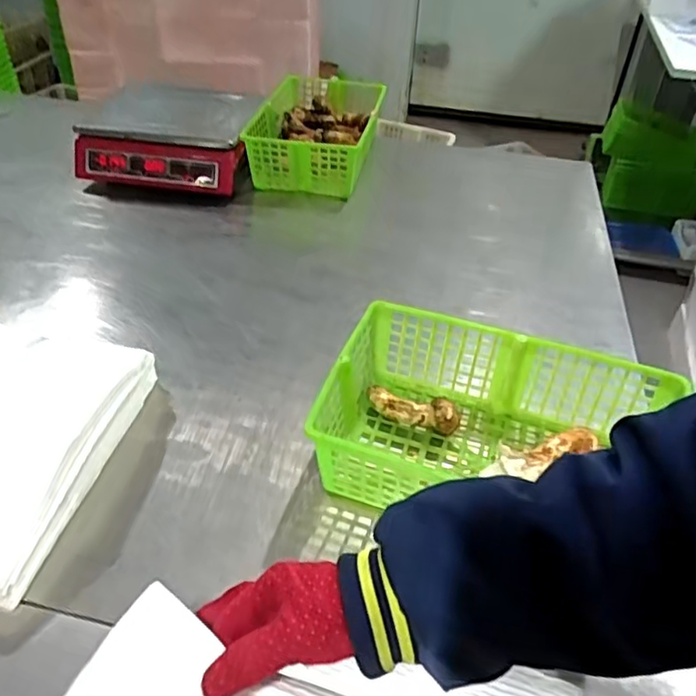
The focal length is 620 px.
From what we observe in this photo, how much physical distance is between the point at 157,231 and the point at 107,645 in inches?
27.68

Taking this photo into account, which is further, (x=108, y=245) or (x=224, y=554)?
(x=108, y=245)

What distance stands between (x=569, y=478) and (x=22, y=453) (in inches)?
20.05

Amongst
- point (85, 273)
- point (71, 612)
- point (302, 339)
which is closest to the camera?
point (71, 612)

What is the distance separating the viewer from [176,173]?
1027 mm

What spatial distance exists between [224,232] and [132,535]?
1.791 feet

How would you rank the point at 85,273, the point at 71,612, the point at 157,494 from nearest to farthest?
the point at 71,612
the point at 157,494
the point at 85,273

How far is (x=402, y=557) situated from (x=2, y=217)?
94.0 cm

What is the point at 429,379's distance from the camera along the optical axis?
2.416 feet

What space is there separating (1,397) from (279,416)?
295 millimetres

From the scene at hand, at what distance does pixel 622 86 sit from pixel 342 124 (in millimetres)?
1469

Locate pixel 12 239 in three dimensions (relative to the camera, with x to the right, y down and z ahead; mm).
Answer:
(-531, -171, 959)

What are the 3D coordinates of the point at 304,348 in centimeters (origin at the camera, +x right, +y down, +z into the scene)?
(-5.7, 0.0, 80.2)

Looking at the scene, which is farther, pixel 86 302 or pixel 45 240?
pixel 45 240

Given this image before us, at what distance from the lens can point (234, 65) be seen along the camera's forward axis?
1984 mm

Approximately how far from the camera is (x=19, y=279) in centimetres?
89.5

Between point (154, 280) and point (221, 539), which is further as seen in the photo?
point (154, 280)

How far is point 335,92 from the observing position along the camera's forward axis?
4.066 feet

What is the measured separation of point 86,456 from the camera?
621mm

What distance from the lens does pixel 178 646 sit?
38.8 cm

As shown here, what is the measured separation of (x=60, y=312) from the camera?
0.809m

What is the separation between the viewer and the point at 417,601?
0.337m

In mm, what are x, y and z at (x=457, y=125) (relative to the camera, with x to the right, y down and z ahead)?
(442, -903, 2493)
